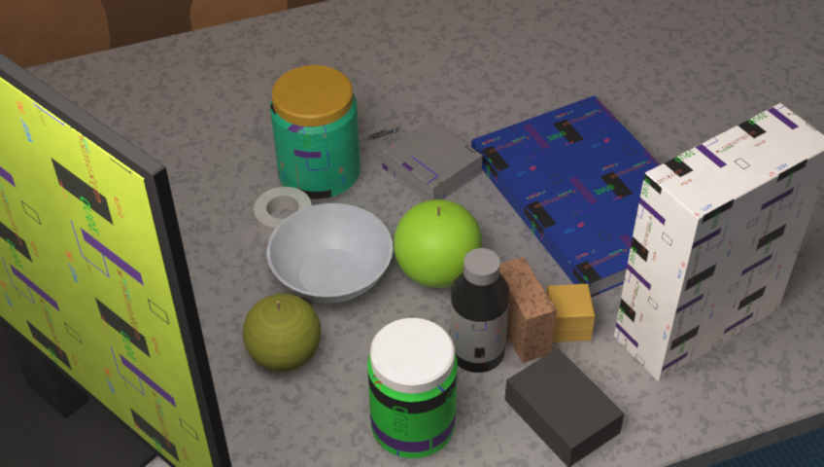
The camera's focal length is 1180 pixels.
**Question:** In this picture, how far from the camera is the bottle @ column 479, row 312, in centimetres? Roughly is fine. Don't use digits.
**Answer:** Ninety-nine centimetres

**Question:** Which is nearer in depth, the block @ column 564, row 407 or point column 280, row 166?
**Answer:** The block @ column 564, row 407

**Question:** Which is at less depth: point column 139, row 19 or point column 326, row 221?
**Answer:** Point column 326, row 221

